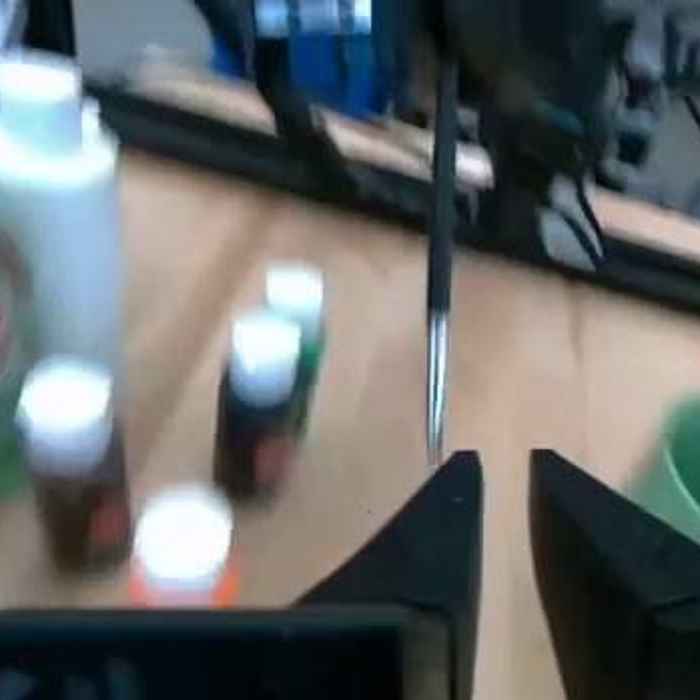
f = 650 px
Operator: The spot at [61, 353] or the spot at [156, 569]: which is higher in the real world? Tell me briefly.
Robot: It's the spot at [156, 569].
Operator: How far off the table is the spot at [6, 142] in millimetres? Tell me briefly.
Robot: Its height is 139 mm.
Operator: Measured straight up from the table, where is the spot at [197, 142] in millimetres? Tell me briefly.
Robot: It's 16 mm up.
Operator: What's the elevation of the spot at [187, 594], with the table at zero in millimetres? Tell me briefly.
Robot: Its height is 85 mm.
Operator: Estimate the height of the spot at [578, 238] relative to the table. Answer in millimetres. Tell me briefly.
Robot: It's 27 mm up.
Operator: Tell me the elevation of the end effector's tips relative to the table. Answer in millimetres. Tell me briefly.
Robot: The drop is 197 mm.
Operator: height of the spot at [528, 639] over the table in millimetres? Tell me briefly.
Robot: It's 0 mm up.
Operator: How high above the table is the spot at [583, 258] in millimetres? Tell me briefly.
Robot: Its height is 19 mm.
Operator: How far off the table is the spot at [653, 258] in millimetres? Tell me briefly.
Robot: Its height is 19 mm.
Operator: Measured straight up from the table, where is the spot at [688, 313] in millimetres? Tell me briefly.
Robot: Its height is 0 mm.
